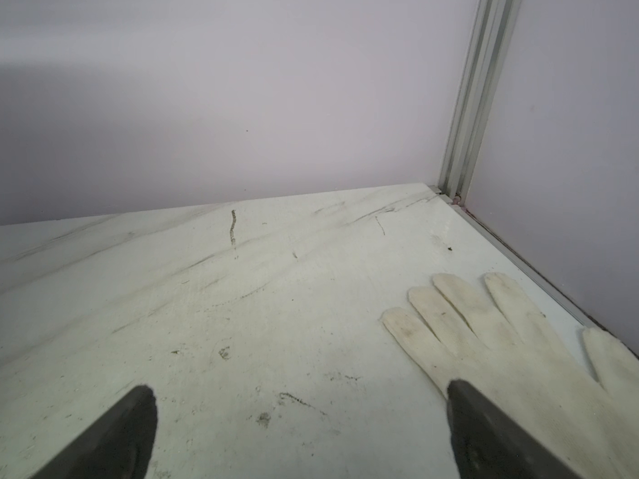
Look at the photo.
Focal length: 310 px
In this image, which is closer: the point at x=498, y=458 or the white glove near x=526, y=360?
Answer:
the point at x=498, y=458
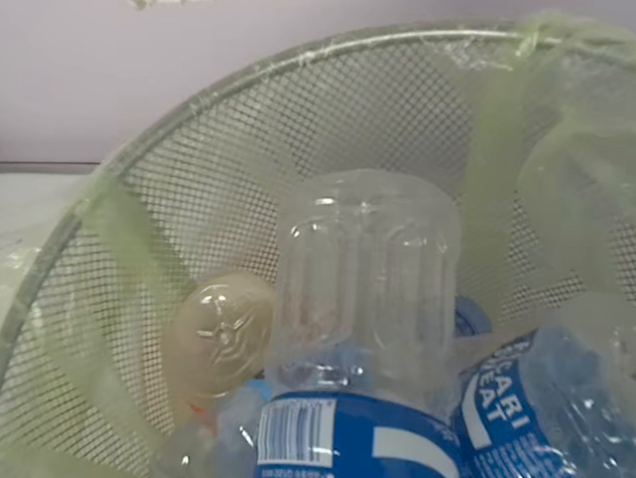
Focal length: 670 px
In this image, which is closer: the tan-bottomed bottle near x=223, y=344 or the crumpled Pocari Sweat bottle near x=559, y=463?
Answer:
the crumpled Pocari Sweat bottle
